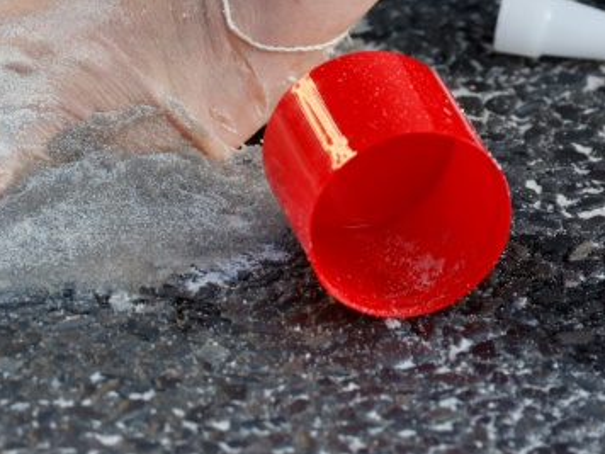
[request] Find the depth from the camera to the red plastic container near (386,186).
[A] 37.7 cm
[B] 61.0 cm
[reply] [B] 61.0 cm
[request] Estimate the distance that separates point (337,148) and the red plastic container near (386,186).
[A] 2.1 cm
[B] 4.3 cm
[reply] [B] 4.3 cm
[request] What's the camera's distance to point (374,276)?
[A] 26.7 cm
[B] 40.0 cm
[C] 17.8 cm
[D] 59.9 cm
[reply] [D] 59.9 cm
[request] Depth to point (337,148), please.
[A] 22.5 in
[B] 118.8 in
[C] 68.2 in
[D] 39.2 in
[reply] [A] 22.5 in
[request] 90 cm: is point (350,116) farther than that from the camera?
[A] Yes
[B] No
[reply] [B] No
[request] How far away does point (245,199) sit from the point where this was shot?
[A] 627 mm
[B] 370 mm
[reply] [A] 627 mm
